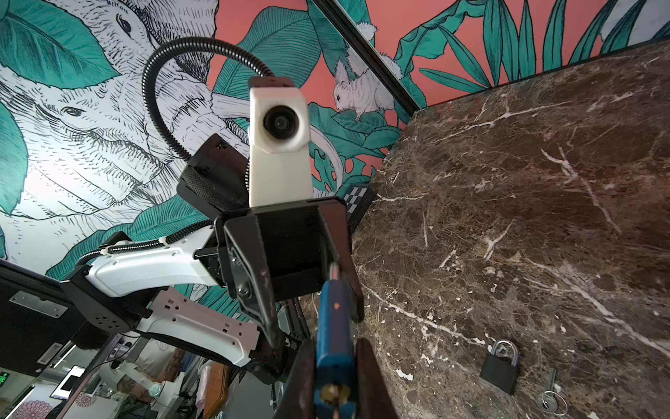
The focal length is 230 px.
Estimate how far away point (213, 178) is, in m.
0.219
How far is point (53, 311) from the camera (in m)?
0.670
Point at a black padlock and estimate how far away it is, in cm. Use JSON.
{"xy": [499, 371], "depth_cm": 26.2}
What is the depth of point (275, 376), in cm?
45.7
